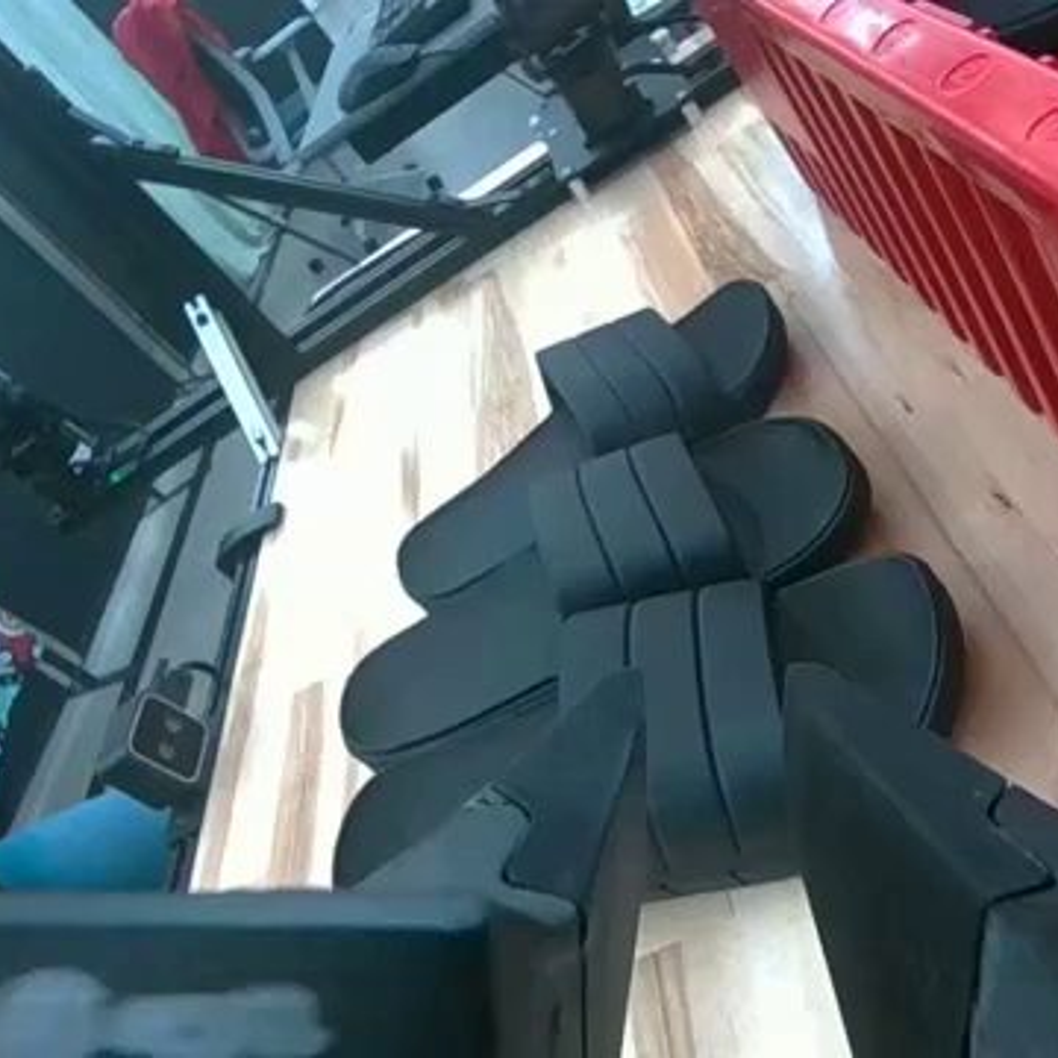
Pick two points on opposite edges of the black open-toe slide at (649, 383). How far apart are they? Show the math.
Actual size ~ 20.9 cm
Edge pixels: (437, 508), (776, 309)
Size in the image = sqrt((776 - 437)**2 + (508 - 309)**2) = 393 px
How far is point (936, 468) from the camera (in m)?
0.396
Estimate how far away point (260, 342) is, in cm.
82.3
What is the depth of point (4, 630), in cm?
231.8
